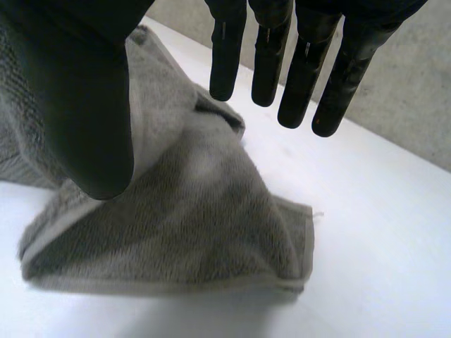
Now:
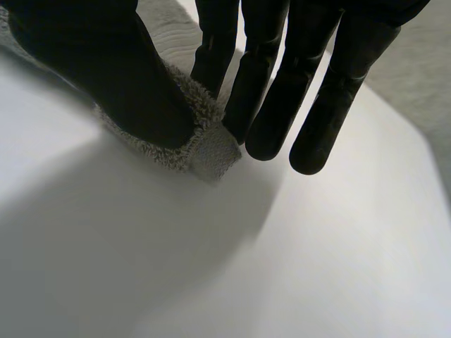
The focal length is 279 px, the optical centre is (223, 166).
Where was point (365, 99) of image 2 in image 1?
out of view
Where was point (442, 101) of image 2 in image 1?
out of view
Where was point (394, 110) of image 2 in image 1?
out of view
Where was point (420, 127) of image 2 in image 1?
out of view
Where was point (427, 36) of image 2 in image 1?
out of view
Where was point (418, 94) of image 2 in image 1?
out of view
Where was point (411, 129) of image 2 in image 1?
out of view
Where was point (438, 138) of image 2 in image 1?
out of view
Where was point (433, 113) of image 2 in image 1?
out of view
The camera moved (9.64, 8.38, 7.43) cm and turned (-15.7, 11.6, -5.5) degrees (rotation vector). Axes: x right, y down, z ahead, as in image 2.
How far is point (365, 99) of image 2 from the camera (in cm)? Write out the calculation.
In image 1: out of view, so can't triangulate
Depth by eye ≈ 51.5 cm
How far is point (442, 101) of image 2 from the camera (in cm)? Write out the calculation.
In image 1: out of view, so can't triangulate
Depth by eye ≈ 52.4 cm
